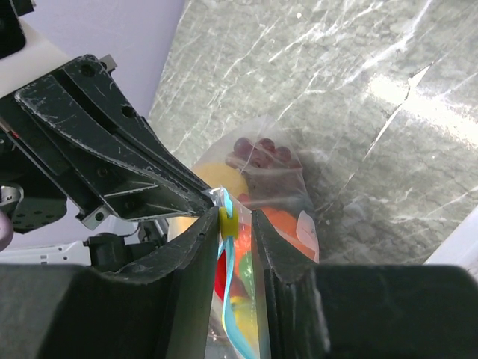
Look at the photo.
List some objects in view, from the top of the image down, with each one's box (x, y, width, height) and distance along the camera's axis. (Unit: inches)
1. red fruit: [288, 159, 14, 10], 13.2 in
2. yellow zipper slider: [219, 207, 20, 33], 6.3 in

